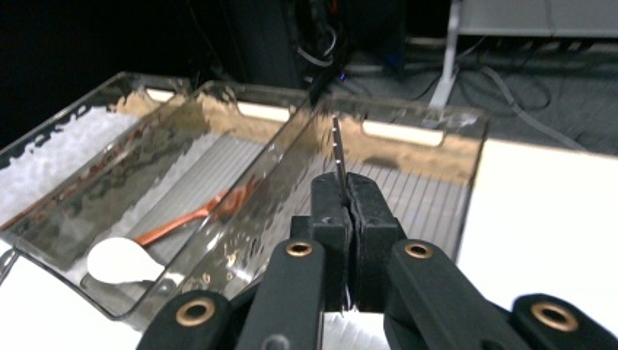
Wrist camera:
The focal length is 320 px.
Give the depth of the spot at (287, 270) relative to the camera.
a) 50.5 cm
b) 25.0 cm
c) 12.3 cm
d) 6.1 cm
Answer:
d
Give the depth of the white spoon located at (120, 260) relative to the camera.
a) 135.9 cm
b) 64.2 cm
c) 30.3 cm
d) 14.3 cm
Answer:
c
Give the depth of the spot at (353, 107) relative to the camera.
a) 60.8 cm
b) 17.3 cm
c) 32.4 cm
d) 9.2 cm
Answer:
c
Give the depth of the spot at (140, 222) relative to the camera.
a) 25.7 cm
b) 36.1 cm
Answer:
b
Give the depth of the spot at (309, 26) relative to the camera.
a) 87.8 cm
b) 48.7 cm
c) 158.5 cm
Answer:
c
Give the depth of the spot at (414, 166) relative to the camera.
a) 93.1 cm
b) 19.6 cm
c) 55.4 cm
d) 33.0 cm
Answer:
d
